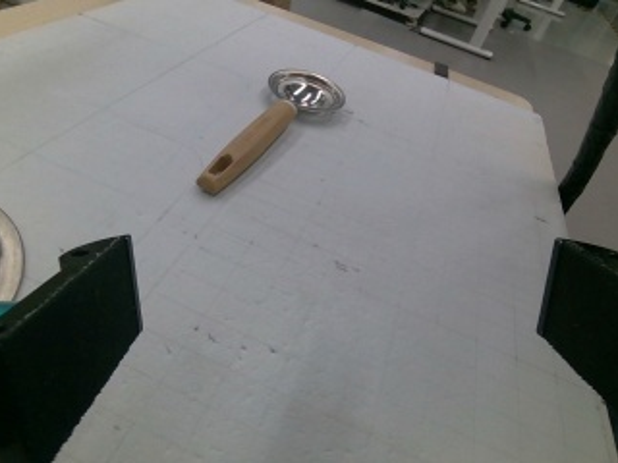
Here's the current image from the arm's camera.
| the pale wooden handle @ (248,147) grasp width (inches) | 0.9 |
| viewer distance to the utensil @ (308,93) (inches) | 15.3 |
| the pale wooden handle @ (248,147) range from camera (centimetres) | 30.0 |
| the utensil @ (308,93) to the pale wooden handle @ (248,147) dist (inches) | 4.8 |
